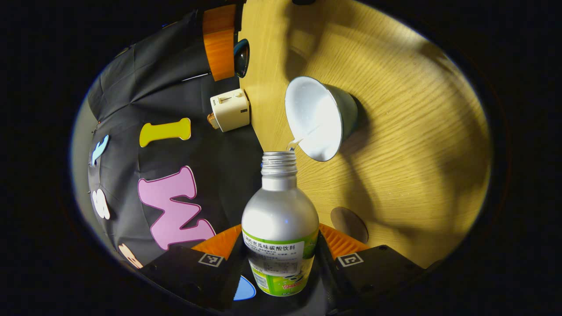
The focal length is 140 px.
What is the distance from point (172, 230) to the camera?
37.2 centimetres

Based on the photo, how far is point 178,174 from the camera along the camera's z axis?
1.576 feet

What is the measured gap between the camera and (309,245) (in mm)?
90

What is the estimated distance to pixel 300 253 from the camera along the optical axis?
0.084 metres

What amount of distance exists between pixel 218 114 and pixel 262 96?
252mm

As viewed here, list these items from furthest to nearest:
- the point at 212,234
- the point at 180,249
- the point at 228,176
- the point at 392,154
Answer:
the point at 228,176 > the point at 212,234 > the point at 392,154 > the point at 180,249

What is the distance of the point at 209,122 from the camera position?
2.010ft

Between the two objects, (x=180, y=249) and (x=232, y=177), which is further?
(x=232, y=177)

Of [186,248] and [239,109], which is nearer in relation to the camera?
[186,248]

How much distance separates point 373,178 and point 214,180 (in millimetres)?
550

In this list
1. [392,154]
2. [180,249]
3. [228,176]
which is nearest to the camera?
[180,249]

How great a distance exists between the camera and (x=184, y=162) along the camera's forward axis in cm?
51.6

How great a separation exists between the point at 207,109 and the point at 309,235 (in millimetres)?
773

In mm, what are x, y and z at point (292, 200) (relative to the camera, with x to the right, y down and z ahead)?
(9, 32, 98)

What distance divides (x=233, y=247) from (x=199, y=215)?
47.7 centimetres

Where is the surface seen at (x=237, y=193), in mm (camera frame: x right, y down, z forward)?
(-170, 147, 532)

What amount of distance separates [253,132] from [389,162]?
64.8 centimetres

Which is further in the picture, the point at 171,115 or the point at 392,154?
the point at 171,115

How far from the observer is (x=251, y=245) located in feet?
0.295

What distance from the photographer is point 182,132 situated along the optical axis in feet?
1.858

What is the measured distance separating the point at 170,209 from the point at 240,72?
59.2 centimetres

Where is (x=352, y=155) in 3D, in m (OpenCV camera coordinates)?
(0.087, -0.008, 0.153)

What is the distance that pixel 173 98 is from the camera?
1.885ft
